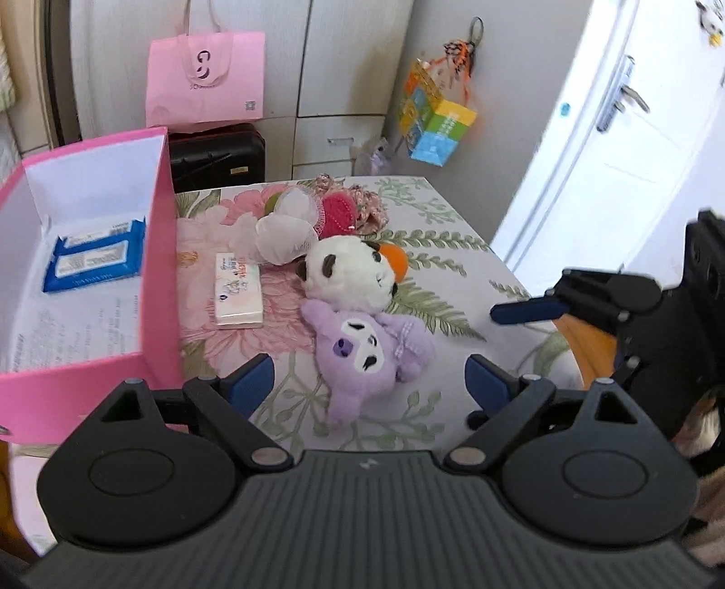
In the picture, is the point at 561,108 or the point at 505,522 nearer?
the point at 505,522

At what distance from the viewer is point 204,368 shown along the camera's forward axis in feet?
0.815

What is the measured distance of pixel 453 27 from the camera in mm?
767

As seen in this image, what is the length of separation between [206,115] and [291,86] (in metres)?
0.324

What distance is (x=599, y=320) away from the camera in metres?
0.186

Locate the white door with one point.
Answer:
(602, 136)

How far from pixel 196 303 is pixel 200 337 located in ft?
0.127

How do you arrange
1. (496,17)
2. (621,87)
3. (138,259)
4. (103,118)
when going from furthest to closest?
(103,118) → (496,17) → (621,87) → (138,259)

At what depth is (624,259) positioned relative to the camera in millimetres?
1214

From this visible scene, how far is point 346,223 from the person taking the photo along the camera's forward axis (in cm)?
34.0

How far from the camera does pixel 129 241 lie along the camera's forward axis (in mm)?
287

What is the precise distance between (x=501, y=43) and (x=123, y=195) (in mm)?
852

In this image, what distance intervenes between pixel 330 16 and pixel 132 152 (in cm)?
83.6

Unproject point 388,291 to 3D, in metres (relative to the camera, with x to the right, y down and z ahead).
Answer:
(0.019, 0.009, 0.291)

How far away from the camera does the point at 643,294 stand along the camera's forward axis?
0.173 metres

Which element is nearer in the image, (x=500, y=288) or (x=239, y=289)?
(x=239, y=289)

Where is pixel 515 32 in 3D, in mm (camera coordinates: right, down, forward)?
(356, -589, 583)

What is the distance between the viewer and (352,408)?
0.236 metres
